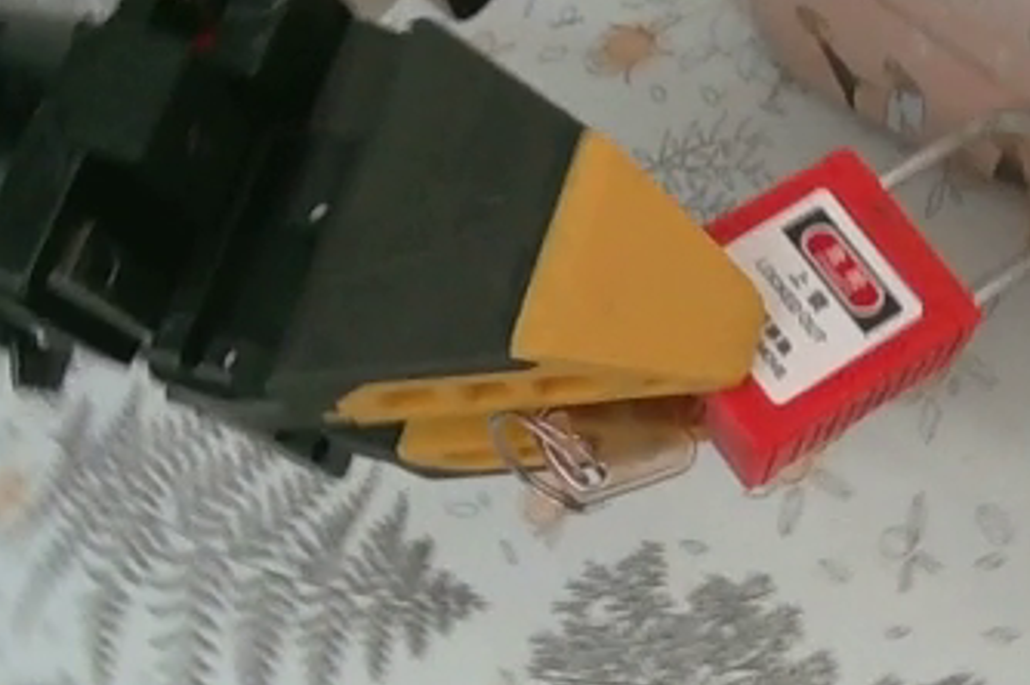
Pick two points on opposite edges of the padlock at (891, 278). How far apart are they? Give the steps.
True size ≈ 3.9 cm
Edges: (818, 165), (945, 362)
Size in pixels = √((945 − 818)² + (362 − 165)²) = 234 px
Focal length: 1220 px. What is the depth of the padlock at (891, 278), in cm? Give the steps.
Distance = focal length × true size / size in pixels = 1220 × 3.9 / 234 = 20.3 cm
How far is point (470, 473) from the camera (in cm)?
22.9
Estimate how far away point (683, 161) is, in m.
0.322
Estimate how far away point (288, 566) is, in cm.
31.6
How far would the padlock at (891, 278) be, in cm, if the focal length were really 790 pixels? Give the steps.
Distance = focal length × true size / size in pixels = 790 × 3.9 / 234 = 13.2 cm
